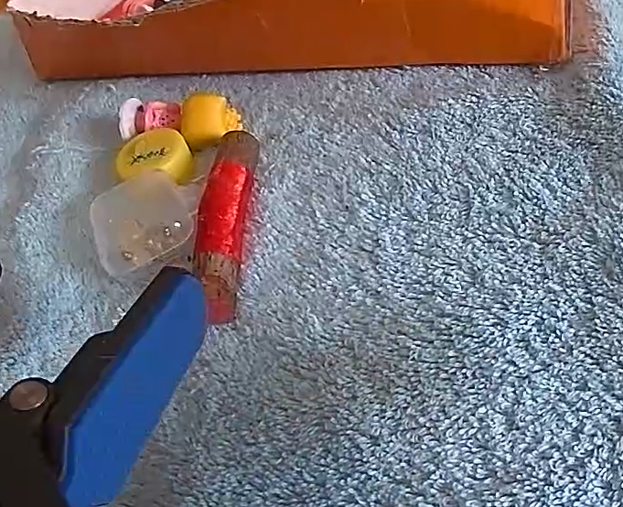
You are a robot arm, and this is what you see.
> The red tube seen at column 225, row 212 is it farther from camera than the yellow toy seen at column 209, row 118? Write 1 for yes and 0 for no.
0
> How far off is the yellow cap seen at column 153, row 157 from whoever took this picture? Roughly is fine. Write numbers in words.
Twenty centimetres.
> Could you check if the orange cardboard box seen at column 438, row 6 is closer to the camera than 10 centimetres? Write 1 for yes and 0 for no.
0
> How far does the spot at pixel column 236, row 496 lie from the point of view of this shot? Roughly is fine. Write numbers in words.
Thirteen centimetres.
